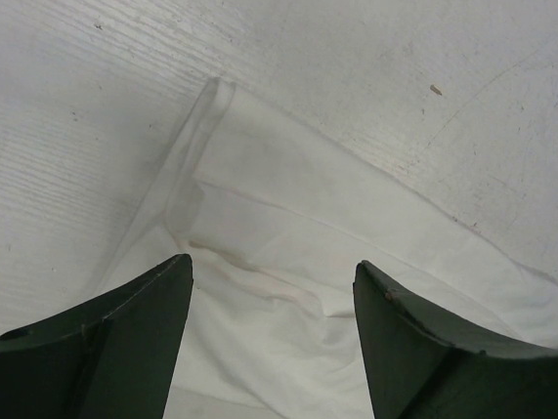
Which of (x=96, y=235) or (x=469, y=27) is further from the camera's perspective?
(x=469, y=27)

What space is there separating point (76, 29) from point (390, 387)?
8.32 inches

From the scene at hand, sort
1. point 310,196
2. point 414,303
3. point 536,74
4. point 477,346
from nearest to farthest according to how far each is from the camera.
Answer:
1. point 477,346
2. point 414,303
3. point 310,196
4. point 536,74

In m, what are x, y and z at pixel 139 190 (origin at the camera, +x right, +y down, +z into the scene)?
(-0.083, -0.011, 0.228)

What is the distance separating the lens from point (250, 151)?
0.798 feet

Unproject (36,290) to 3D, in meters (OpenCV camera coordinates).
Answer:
(-0.143, 0.048, 0.226)

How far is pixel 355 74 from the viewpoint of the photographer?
0.251 metres

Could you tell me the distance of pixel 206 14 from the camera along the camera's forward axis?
21.2cm

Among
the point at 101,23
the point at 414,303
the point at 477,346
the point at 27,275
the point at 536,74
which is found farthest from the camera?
the point at 536,74

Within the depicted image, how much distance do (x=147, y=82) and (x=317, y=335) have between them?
8.71 inches

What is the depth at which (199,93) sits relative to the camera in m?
0.223

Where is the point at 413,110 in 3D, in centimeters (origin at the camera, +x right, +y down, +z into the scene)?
(9.6, -7.0, 27.5)

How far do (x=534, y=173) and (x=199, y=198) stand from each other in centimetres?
29.4

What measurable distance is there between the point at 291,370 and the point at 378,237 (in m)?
0.129

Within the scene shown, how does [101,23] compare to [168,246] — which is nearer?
[101,23]

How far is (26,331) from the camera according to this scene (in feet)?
0.253

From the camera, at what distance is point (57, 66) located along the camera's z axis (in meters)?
0.196

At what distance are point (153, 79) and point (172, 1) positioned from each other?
0.041 meters

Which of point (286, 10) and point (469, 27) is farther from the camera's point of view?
point (469, 27)

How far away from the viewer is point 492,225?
1.114ft

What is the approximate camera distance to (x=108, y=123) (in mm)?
212

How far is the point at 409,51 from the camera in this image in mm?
259

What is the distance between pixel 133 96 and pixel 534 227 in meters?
0.364
